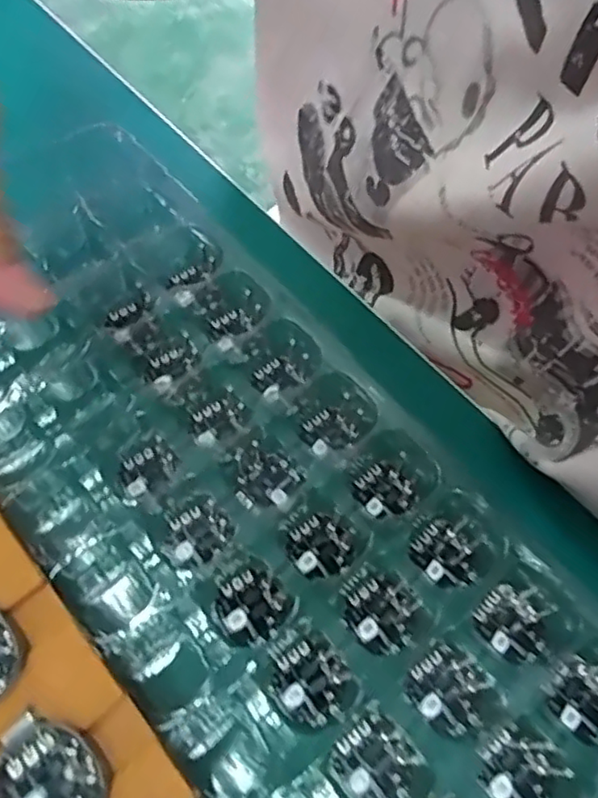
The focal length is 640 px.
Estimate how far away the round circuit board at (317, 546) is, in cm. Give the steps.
Endpoints: (284, 541), (360, 541)
Actual size ≈ 2.8 cm
Apparent size = 360 − 284 = 76 px
Depth = focal length × actual size / apparent size = 640 × 2.8 / 76 = 23.6 cm
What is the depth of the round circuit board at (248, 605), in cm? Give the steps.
Endpoints: (220, 632), (279, 580)
Actual size ≈ 2.7 cm
Apparent size = √((279 − 220)² + (632 − 580)²) = 79 px
Depth = focal length × actual size / apparent size = 640 × 2.7 / 79 = 21.9 cm
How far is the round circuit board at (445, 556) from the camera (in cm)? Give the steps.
Endpoints: (424, 523), (476, 580)
Actual size ≈ 2.8 cm
Apparent size = √((476 − 424)² + (580 − 523)²) = 77 px
Depth = focal length × actual size / apparent size = 640 × 2.8 / 77 = 23.3 cm
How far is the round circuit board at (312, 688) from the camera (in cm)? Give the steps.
Endpoints: (281, 649), (336, 720)
Actual size ≈ 3.0 cm
Apparent size = √((336 − 281)² + (720 − 649)²) = 90 px
Depth = focal length × actual size / apparent size = 640 × 3.0 / 90 = 21.3 cm
